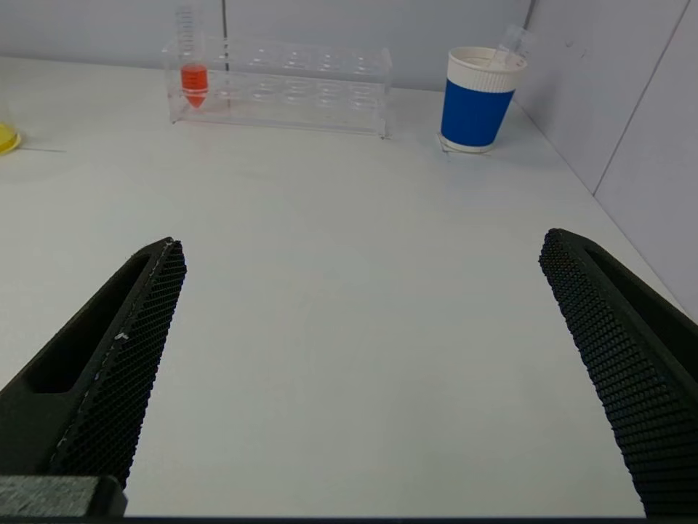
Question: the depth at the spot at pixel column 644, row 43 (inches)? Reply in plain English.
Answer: The distance from the camera to the spot at pixel column 644, row 43 is 16.1 in.

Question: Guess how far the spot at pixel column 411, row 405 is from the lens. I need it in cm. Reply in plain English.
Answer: Along the camera's viewing axis, the spot at pixel column 411, row 405 is 25.4 cm out.

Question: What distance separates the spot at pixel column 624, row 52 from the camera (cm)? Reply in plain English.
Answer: Measured from the camera, the spot at pixel column 624, row 52 is 43.5 cm away.

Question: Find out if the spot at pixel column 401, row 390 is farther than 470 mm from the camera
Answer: no

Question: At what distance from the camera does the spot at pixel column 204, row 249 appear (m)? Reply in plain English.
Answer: The z-distance from the camera to the spot at pixel column 204, row 249 is 0.340 m.

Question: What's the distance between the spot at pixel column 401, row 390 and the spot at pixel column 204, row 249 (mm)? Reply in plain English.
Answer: The 3D distance between the spot at pixel column 401, row 390 and the spot at pixel column 204, row 249 comes to 175 mm.

